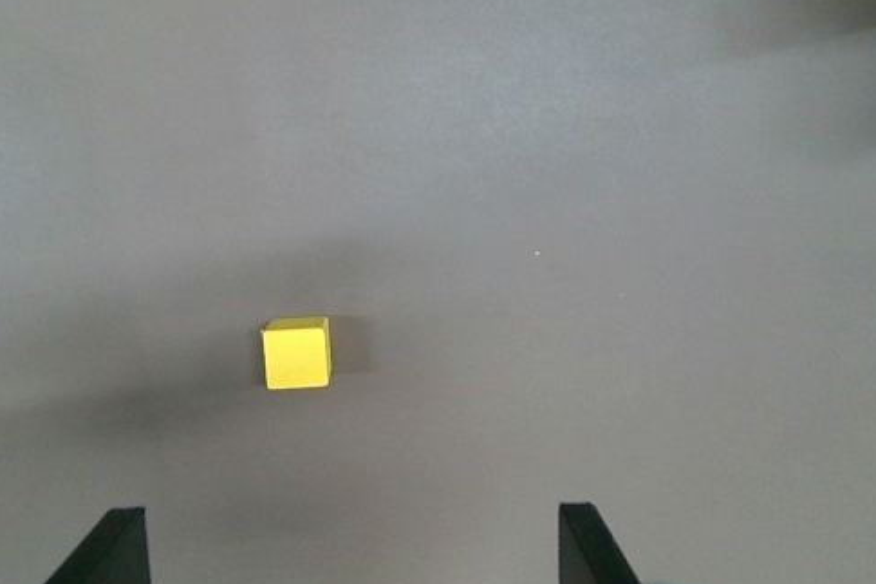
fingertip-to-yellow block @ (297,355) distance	40.4 centimetres
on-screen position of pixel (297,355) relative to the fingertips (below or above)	above
